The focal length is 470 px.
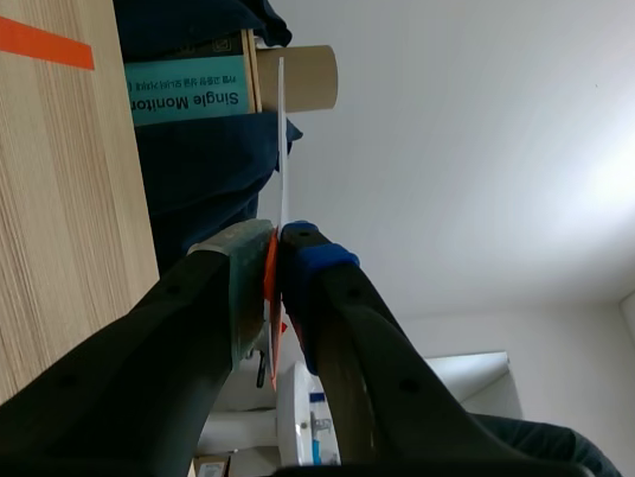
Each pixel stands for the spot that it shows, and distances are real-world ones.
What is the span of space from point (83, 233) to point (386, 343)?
1.043ft

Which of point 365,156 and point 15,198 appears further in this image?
point 365,156

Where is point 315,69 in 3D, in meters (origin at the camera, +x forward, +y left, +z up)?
(0.548, 0.002, 0.202)

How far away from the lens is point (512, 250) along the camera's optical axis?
187.5 cm

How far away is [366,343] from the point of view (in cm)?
7.4

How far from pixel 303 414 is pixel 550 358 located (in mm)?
1299

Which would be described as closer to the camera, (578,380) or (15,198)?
(15,198)

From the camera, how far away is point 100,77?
377 mm

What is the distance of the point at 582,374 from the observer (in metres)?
2.348

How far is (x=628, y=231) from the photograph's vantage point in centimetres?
176.6

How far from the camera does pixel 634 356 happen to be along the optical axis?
2.360m

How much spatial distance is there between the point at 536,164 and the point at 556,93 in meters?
0.288

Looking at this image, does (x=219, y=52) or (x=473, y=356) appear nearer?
(x=219, y=52)

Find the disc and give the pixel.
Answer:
(281,132)

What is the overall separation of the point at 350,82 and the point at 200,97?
0.660 meters

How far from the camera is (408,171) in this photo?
54.97 inches

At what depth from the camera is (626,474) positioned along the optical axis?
215.4cm

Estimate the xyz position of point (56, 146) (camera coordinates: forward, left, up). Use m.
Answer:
(0.307, 0.175, 0.062)
